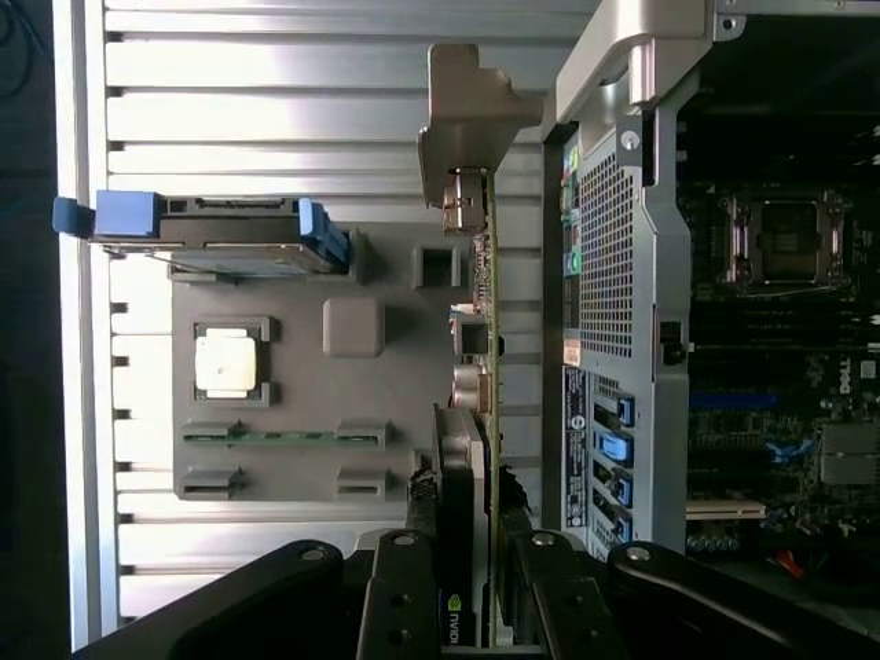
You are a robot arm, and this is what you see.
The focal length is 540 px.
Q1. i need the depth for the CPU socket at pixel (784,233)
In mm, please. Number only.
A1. 395

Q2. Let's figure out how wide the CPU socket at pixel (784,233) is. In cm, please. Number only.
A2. 8.7

